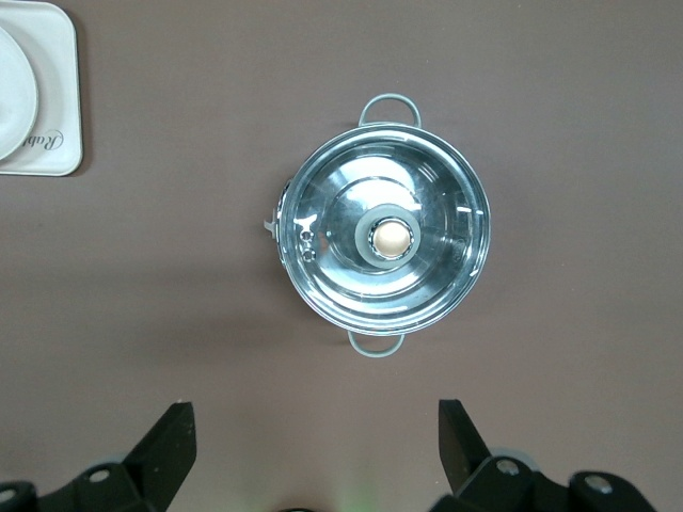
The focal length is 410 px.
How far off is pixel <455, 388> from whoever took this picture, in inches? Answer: 25.0
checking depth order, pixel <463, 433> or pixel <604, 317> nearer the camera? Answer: pixel <463, 433>
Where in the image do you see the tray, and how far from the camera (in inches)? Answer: <60, 108>, 21.9in
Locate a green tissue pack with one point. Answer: Not found.
